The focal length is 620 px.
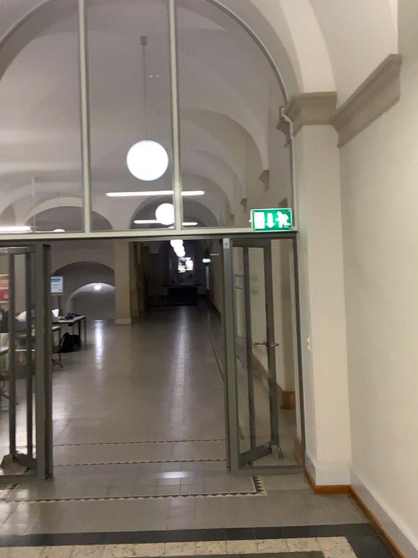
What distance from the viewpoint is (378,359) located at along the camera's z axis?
4.37 m

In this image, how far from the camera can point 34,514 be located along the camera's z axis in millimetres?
4667

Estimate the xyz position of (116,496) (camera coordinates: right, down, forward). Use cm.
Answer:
(-73, 169, 494)

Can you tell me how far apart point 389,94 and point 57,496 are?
3.86 m

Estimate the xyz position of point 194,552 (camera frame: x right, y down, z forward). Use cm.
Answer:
(-9, 173, 406)

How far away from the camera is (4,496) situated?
4984 millimetres

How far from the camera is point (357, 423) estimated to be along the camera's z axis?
506 cm

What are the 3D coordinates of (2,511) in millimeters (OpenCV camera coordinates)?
(-1548, 1729, 4724)

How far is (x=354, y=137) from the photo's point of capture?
15.7ft

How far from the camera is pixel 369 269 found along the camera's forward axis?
4.51 m

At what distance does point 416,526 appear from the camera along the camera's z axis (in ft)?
12.0

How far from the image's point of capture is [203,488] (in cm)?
508

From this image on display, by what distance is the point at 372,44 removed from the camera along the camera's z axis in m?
4.01
